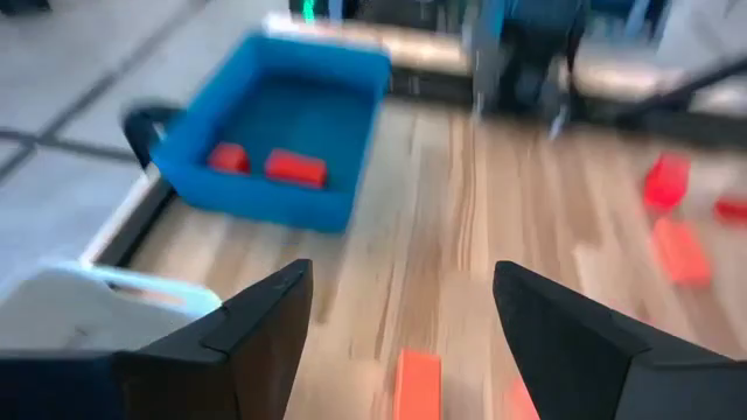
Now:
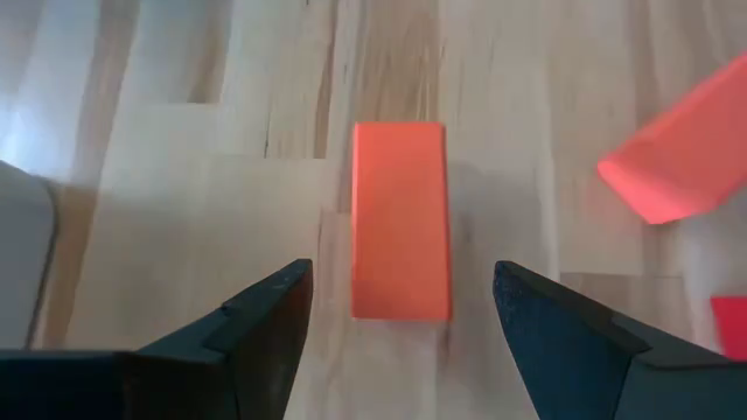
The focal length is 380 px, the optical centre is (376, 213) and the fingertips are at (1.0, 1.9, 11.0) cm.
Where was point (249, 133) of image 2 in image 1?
[341, 341]
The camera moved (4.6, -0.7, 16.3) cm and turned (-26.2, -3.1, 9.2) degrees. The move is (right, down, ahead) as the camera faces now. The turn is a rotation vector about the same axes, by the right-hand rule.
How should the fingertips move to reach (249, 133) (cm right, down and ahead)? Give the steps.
Match in image 1: (341, 341)
Lens distortion: small
Corrected for the turn = (341, 341) rotated by (26.2, 3.1, -9.2) degrees = (369, 165)
Disparity in x = 369 - 249 = 120 px
Pixels from centre = 369 - 376 = -7 px
Depth = (focal length · move right - pixels from centre · move ahead) / disparity = (380 · 4.6 - (-7) · 16.3) / 120 = (1748 - (-114.1)) / 120 = 1862.1 / 120 = 15.5 cm
Right of the camera = (x - centre x) · depth / focal length = (249 - 376) · 15.5 / 380 = -5.2 cm
Down from the camera = (y - centre y) · depth / focal length = (133 - 213) · 15.5 / 380 = -3.3 cm
Offset = (right, down, depth) - fingertips = (-5.2, -3.3, 15.5) - (1.0, 1.9, 11.0) = (-6.2, -5.2, 4.5) cm
Between the fingers? no
